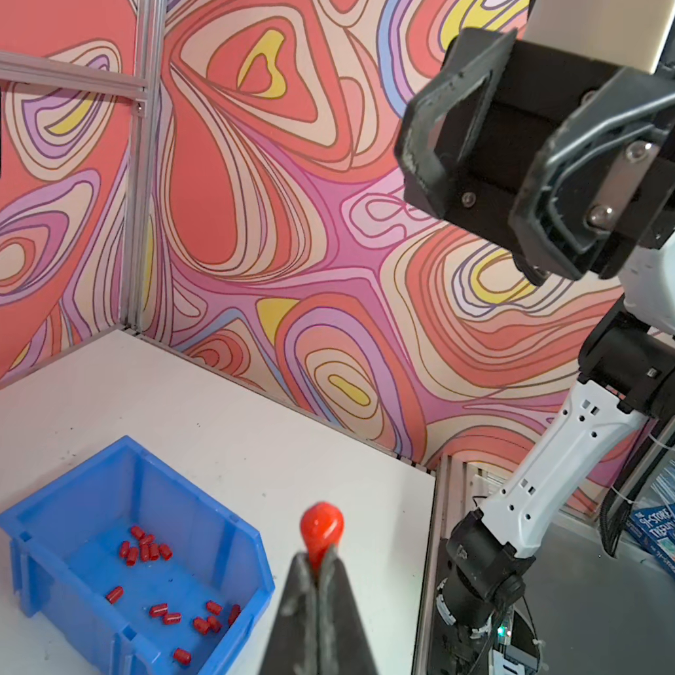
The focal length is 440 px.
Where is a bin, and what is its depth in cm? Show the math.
Pixel: (69, 605)
Endpoints: (26, 498), (236, 657)
Size in pixels = √((236 − 26)² + (657 − 498)²) = 263 px
True size ≈ 25.5 cm
Distance from the camera = focal length × true size ÷ size in pixels = 440 × 25.5 ÷ 263 = 42.7 cm
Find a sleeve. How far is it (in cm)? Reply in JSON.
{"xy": [321, 530], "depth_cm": 9.6}
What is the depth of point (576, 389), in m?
0.469
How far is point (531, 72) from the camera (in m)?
0.173
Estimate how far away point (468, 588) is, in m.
0.524
